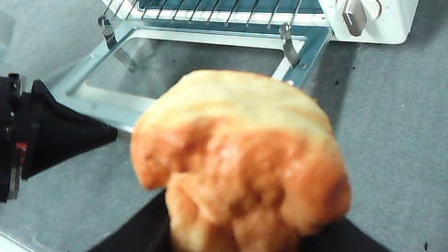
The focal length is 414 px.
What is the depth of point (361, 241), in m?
0.081
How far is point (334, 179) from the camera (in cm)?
7.9
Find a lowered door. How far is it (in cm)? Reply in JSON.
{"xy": [155, 71], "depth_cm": 53.1}
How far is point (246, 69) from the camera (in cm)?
46.7
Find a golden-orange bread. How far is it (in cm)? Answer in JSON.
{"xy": [242, 172], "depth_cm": 7.8}
